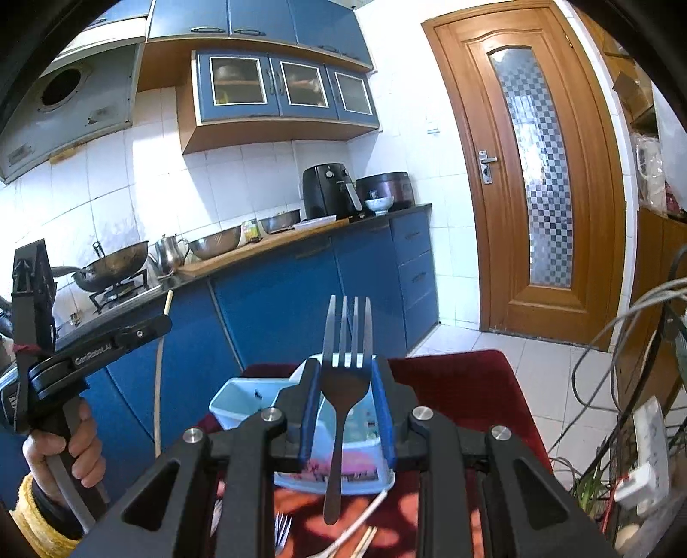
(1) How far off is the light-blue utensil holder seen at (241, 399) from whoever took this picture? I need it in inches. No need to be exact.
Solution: approximately 12 inches
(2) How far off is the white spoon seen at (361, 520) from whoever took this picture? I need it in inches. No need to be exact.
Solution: approximately 8 inches
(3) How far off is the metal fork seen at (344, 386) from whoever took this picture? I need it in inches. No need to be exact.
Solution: approximately 5 inches
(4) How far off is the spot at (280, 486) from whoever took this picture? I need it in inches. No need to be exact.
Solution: approximately 11 inches
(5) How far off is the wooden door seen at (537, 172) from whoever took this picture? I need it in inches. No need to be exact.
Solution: approximately 36 inches
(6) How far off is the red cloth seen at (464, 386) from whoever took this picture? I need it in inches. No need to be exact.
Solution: approximately 15 inches
